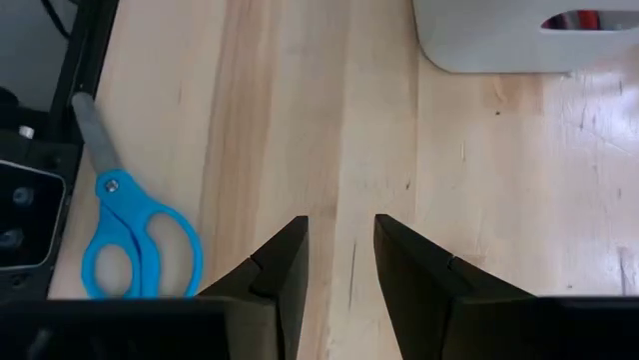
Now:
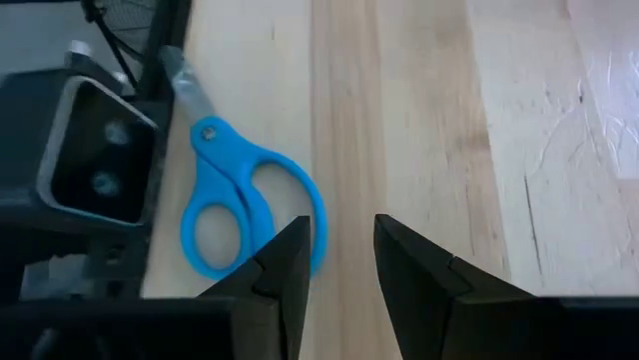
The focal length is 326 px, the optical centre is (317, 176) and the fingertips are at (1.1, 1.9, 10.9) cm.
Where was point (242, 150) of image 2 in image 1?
[140, 203]
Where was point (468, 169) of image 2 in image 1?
[317, 231]
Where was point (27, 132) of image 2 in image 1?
out of view
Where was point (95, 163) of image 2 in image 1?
[3, 223]
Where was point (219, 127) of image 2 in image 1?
[122, 181]
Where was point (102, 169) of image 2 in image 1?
[8, 228]
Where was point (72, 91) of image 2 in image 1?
out of view
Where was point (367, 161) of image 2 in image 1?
[242, 221]
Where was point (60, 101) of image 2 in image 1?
out of view
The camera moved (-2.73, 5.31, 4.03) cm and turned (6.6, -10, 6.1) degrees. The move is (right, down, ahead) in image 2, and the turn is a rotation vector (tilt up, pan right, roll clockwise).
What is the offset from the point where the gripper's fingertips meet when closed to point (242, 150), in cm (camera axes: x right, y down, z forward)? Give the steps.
Match in image 1: (140, 203)
Lens distortion: small
Corrected for the turn = (140, 203) rotated by (-6.6, 10, -6.1) degrees = (211, 253)
Disparity in y = 253 − 150 = 103 px
Pixels from centre = 253 − 176 = 77 px
Depth = (focal length × move down − pixels from centre × move ahead) / disparity = (326 × 5.31 − 77 × 4.03) / 103 = (1731.06 − 310.31) / 103 = 1420.75 / 103 = 13.8 cm
Right of the camera = (x − centre x) × depth / focal length = (242 − 317) × 13.8 / 326 = -3.2 cm
Down from the camera = (y − centre y) × depth / focal length = (150 − 176) × 13.8 / 326 = -1.1 cm
Offset = (right, down, depth) − fingertips = (-3.2, -1.1, 13.8) − (1.1, 1.9, 10.9) = (-4.3, -3.0, 2.9) cm
If I closed now, would that point be between the fingertips? no
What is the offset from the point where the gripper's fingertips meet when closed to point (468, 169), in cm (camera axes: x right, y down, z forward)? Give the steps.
Match in image 1: (317, 231)
Lens distortion: small
Corrected for the turn = (317, 231) rotated by (-6.6, 10, -6.1) degrees = (383, 268)
Disparity in y = 268 − 169 = 99 px
Pixels from centre = 268 − 176 = 92 px
Depth = (focal length × move down − pixels from centre × move ahead) / disparity = (326 × 5.31 − 92 × 4.03) / 99 = (1731.06 − 370.76) / 99 = 1360.3 / 99 = 13.7 cm
Right of the camera = (x − centre x) × depth / focal length = (468 − 317) × 13.7 / 326 = 6.3 cm
Down from the camera = (y − centre y) × depth / focal length = (169 − 176) × 13.7 / 326 = -0.3 cm
Offset = (right, down, depth) − fingertips = (6.3, -0.3, 13.7) − (1.1, 1.9, 10.9) = (5.2, -2.2, 2.8) cm
If I closed now, would that point be between the fingertips? no
